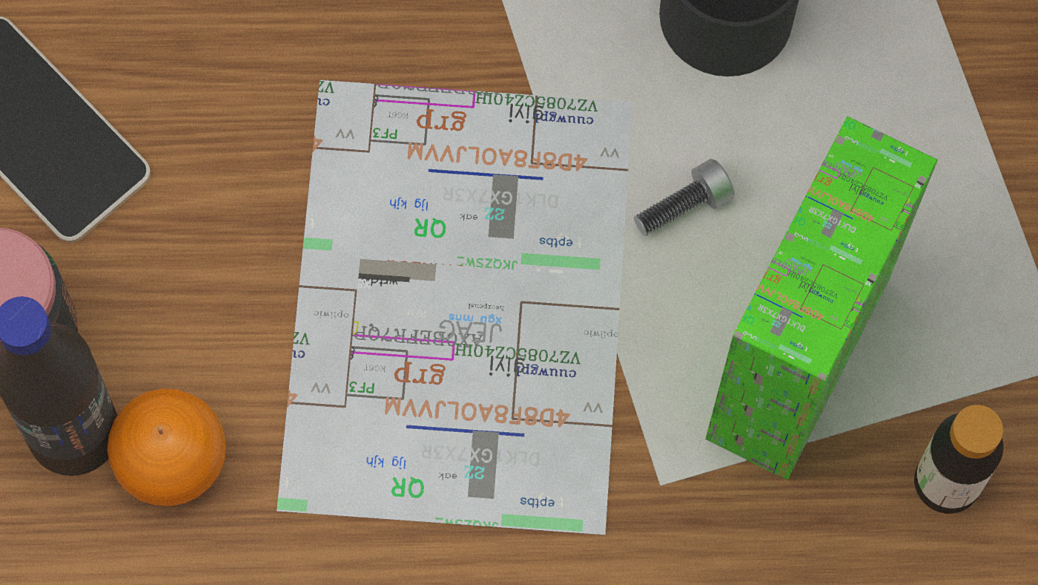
Does the box at [817, 296] fall at a range of less than 10 ft from the camera? (Y/N)
Y
What's the z-distance of the bottle at [53, 390] from the camera in feet? Tell me briefly.
Approximately 5.8 ft.
Please compute the straight-line distance between the box at [817, 296] and the spot at pixel [357, 298]. I need it in feet. Tell me briefly.
Close to 1.2 ft.
How far from the camera would you say the spot at pixel [405, 230] is in feet? Tell me briefly.
It's roughly 6.4 ft from the lens.
Depth reading at the spot at pixel [361, 477] in feet? Tell me briefly.
I'd estimate 6.3 ft.
What depth would a depth sensor at the camera report for the spot at pixel [355, 326] in feet? Tell me briefly.
Roughly 6.4 ft from the viewpoint.
